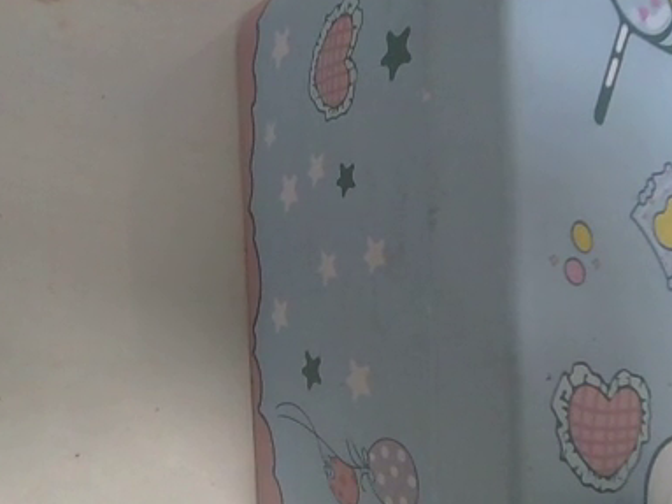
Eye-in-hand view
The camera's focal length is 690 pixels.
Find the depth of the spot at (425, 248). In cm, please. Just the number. 9.0
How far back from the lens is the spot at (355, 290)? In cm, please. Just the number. 10.5
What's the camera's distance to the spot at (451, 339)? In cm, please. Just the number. 8.3
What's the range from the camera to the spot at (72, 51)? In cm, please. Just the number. 12.5
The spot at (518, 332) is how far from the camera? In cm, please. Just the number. 7.7
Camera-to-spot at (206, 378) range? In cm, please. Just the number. 13.5
